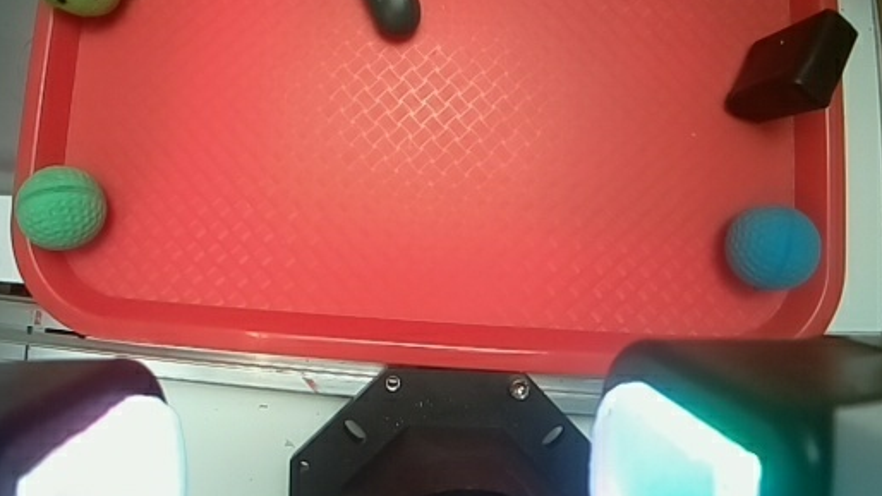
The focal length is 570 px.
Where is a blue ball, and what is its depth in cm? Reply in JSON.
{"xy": [771, 242], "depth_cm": 24.9}
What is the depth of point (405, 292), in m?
0.285
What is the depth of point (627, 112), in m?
0.289
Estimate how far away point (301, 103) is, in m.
0.296
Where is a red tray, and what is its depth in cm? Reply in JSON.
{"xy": [505, 191], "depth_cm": 28.8}
